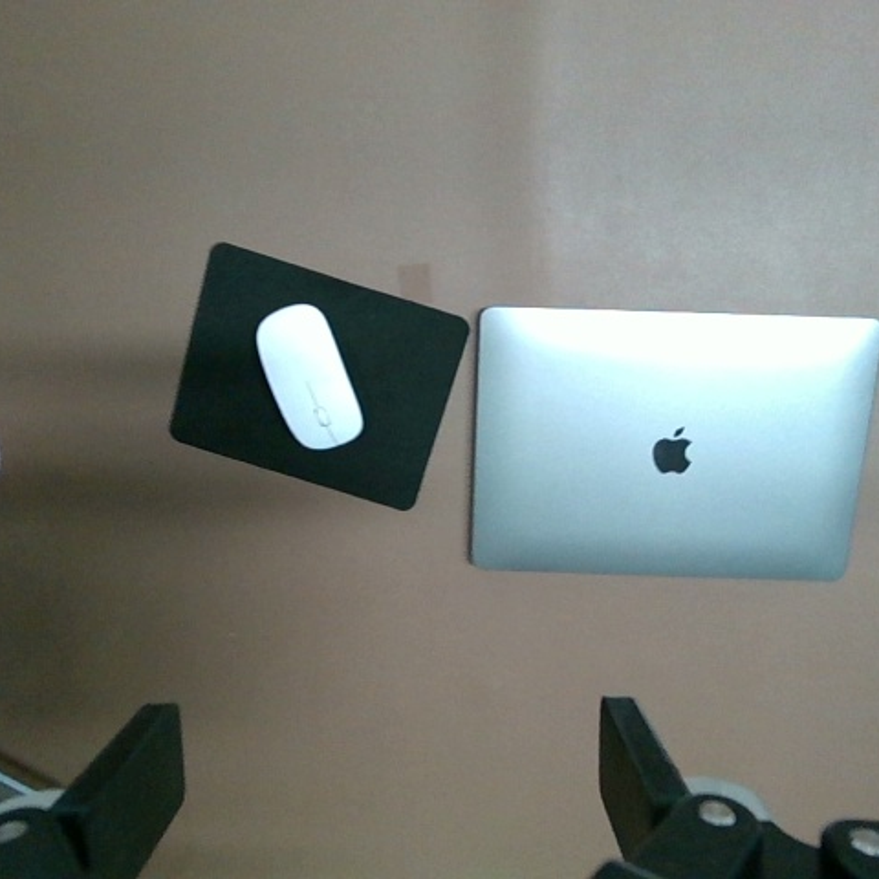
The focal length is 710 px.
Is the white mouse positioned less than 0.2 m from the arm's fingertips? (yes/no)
No

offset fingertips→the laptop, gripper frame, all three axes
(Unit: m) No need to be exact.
0.18 to the right; 0.03 up; 0.39 forward

